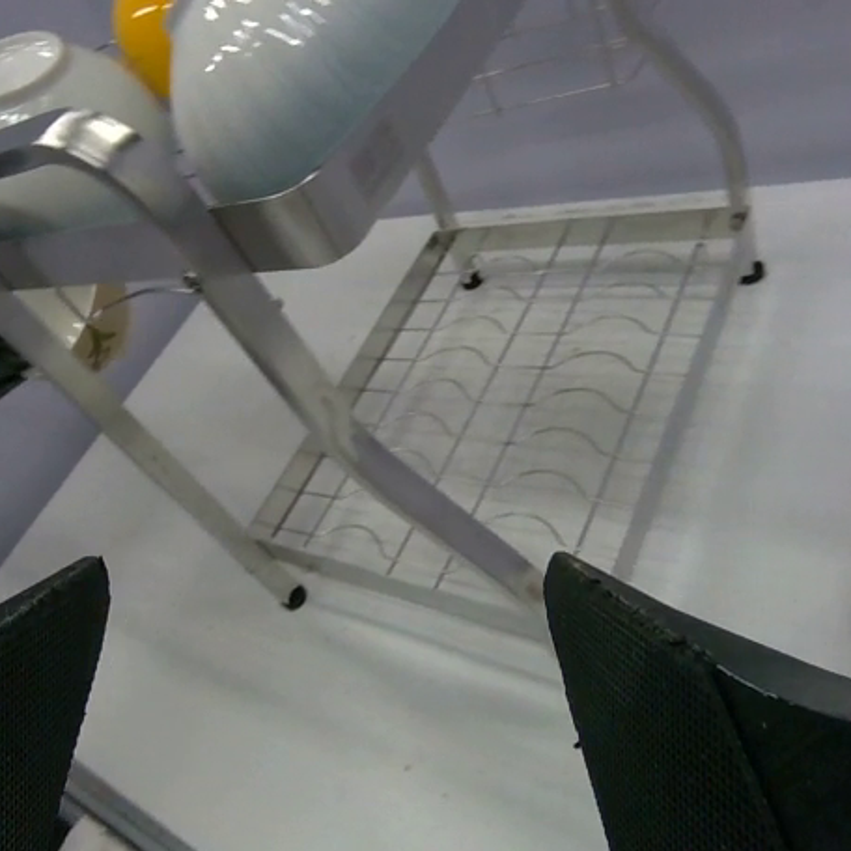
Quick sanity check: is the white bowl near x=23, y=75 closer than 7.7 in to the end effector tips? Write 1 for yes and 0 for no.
0
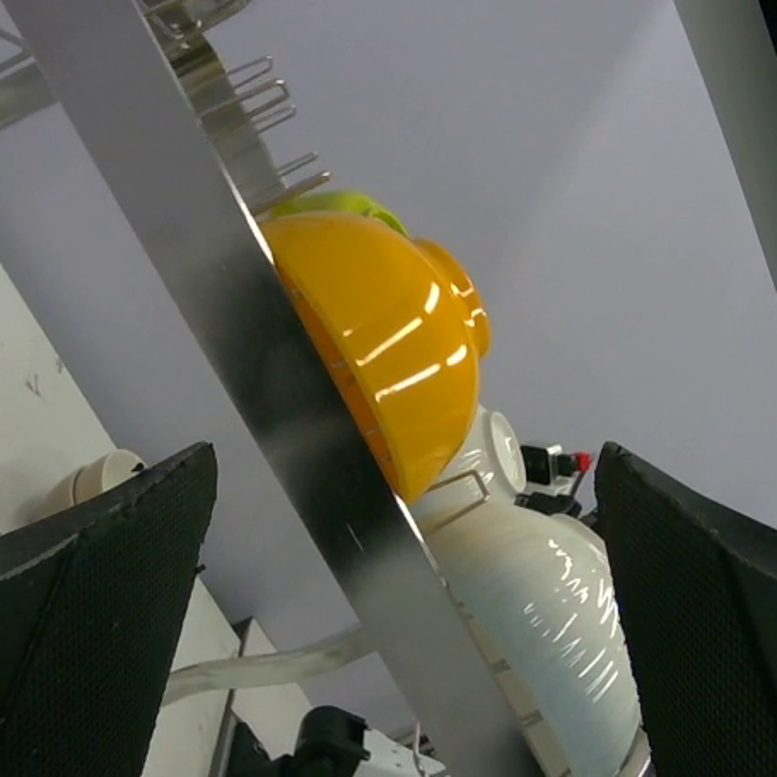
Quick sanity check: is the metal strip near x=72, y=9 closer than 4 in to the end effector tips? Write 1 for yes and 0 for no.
0
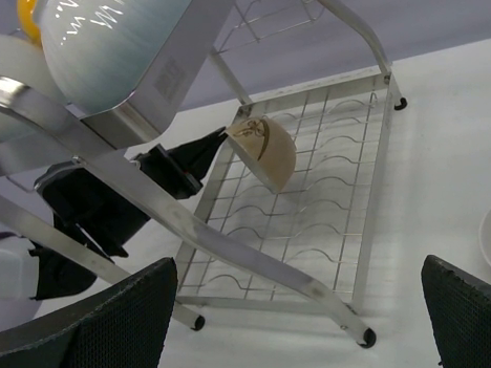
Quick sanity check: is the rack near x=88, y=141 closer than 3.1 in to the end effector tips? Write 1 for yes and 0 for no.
0
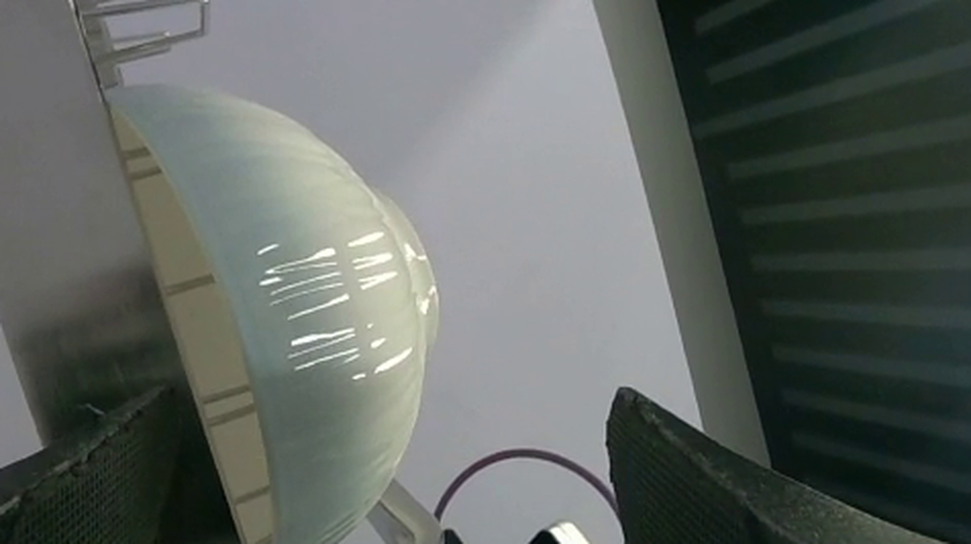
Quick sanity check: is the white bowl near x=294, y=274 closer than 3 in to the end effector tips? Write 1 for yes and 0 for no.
1
